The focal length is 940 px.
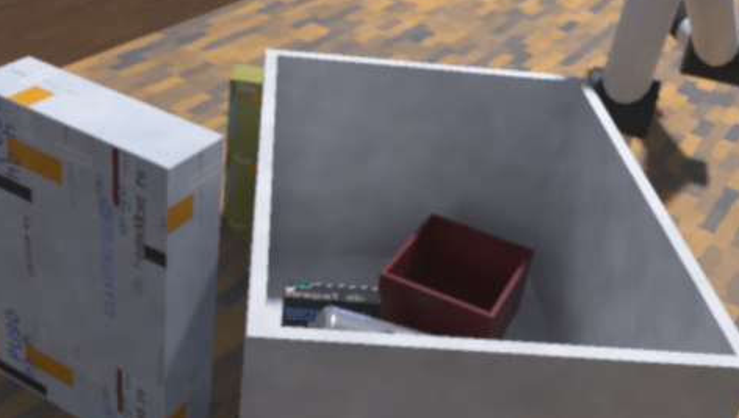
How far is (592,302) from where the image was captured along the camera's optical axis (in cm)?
80.8

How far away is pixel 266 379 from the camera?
1.783 feet

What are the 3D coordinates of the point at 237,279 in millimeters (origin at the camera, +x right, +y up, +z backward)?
(-131, -70, -926)

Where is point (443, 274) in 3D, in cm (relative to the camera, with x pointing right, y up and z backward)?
(7.5, -6.7, -95.9)

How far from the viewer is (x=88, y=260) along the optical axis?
0.652 meters

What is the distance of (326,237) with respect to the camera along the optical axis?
96.5 centimetres

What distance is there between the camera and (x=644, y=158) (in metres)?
1.259

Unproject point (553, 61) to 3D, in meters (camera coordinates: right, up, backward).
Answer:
(0.289, 0.232, -1.504)

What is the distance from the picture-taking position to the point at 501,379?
55.4 centimetres

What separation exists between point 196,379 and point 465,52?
2.992 feet

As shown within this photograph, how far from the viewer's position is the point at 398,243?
97.5 cm

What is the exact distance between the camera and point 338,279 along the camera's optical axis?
94.3cm

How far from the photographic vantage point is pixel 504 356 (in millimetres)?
545
